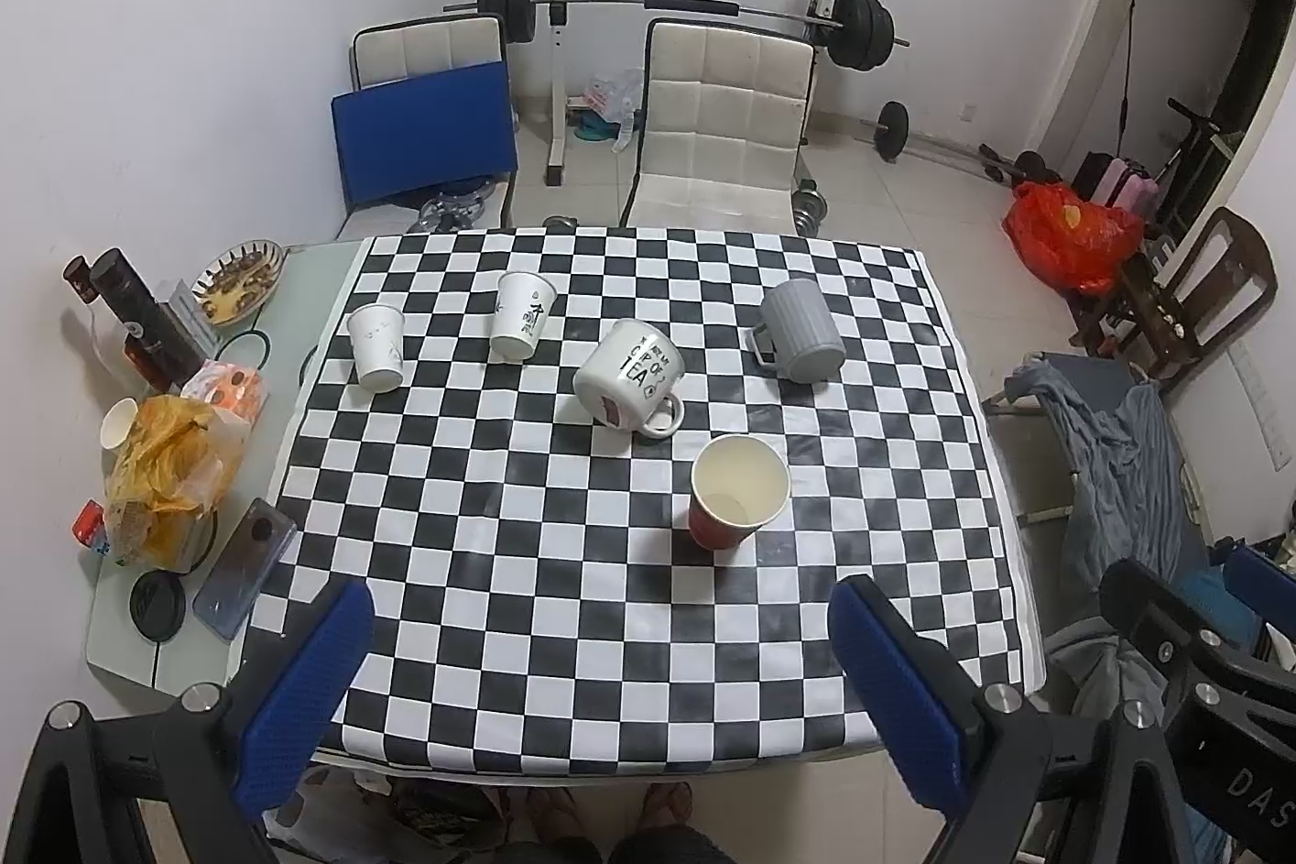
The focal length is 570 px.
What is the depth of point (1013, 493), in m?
1.32
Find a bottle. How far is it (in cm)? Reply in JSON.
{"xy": [146, 321], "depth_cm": 48.6}
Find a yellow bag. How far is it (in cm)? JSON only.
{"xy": [168, 467], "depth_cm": 40.4}
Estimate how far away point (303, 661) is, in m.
0.08
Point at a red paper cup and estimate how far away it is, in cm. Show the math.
Position in the image: (736, 504)
Edge pixels: (704, 447), (759, 528)
Apparent size = √((759 - 704)² + (528 - 447)²) = 98 px
True size ≈ 8.3 cm
Depth = focal length × true size / apparent size = 570 × 8.3 / 98 = 48.3 cm
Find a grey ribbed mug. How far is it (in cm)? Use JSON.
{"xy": [800, 332], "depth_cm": 59.9}
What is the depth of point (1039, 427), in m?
1.44
